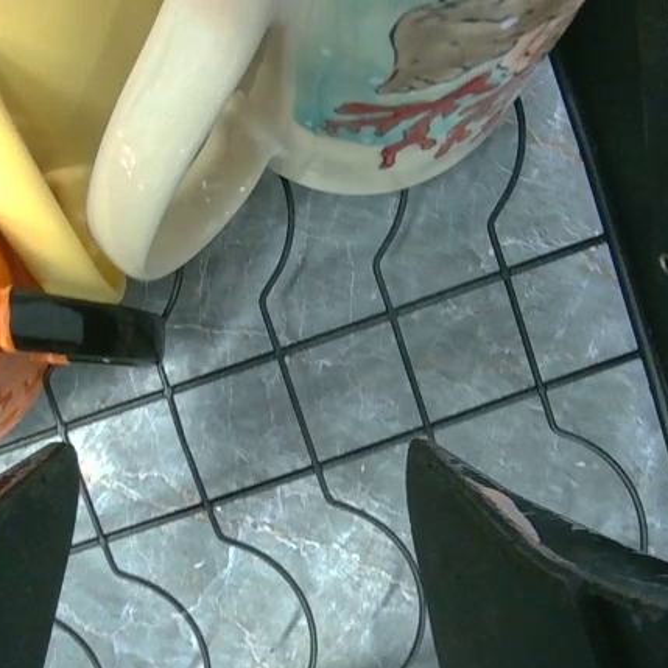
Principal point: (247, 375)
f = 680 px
Question: Report x, y, z in metres for the yellow cup, relative to the camera, with axes x right, y down, z forward.
Answer: -0.044, -0.055, 0.121

